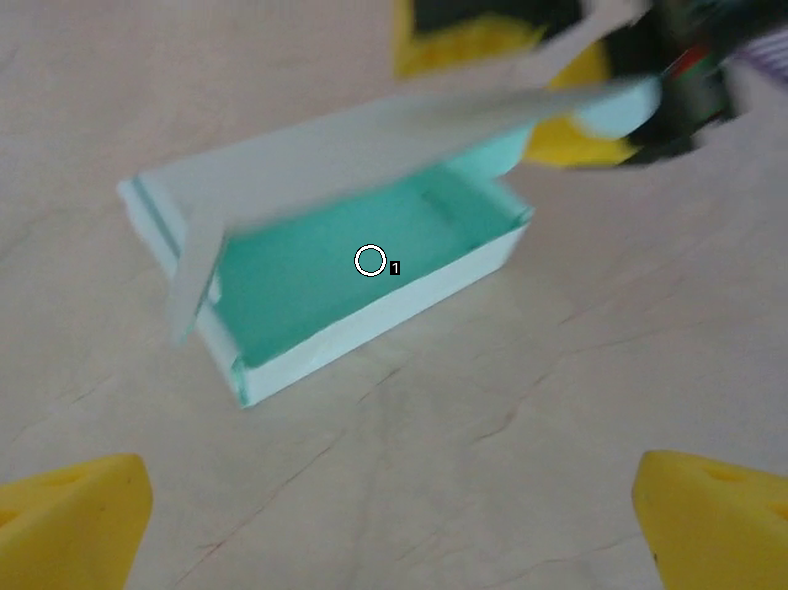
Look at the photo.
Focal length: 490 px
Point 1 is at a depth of 248 mm.
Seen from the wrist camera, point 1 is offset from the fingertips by 9 mm to the left.
